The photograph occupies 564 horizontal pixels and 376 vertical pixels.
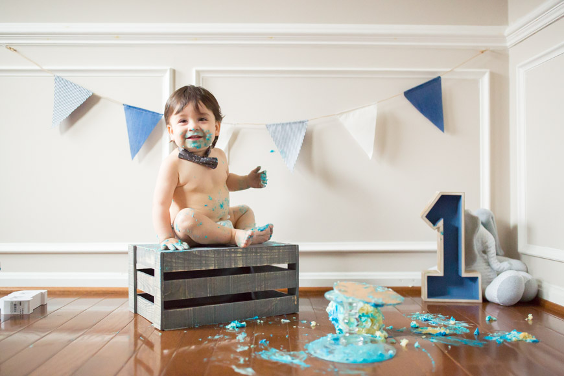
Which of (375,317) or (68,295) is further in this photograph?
(68,295)

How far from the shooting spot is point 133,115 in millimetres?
2166

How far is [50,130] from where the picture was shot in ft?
7.27

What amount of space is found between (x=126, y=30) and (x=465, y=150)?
6.20 feet

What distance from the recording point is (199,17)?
2236mm

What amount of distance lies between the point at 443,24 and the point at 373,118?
2.12 ft

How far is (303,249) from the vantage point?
2.19 meters

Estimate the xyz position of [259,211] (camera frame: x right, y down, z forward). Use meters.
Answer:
(-0.12, 0.12, 2.21)

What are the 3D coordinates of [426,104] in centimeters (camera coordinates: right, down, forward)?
(76, -44, 221)

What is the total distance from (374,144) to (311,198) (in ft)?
1.43

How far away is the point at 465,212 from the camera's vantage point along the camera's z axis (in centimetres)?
199

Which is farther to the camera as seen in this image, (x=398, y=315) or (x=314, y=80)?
(x=314, y=80)

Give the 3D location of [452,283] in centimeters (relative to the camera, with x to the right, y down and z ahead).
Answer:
(80, 45, 198)

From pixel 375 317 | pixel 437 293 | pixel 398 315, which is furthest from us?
pixel 437 293

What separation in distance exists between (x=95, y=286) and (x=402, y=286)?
5.19 ft

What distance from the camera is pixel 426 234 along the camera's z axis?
2.22 meters

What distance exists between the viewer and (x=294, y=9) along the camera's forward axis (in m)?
2.25

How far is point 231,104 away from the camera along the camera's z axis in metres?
2.22

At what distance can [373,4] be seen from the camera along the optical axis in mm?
2260

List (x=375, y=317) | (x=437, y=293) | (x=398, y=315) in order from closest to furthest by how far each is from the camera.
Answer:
(x=375, y=317) < (x=398, y=315) < (x=437, y=293)

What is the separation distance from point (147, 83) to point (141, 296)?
3.65 feet

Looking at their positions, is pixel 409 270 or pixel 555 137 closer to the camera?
pixel 555 137

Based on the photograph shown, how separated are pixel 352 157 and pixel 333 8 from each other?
809 mm
